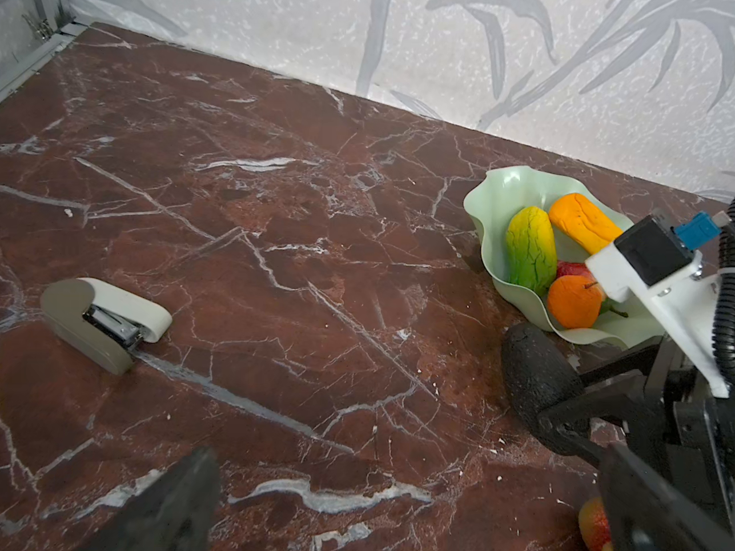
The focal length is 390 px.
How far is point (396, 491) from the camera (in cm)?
25.7
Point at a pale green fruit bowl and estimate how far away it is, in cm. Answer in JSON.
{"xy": [514, 186], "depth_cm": 44.9}
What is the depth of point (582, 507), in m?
0.279
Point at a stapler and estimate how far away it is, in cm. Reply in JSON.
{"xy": [96, 315], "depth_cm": 24.2}
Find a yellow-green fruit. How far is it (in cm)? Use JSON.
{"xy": [530, 237], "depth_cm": 39.9}
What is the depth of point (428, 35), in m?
0.545
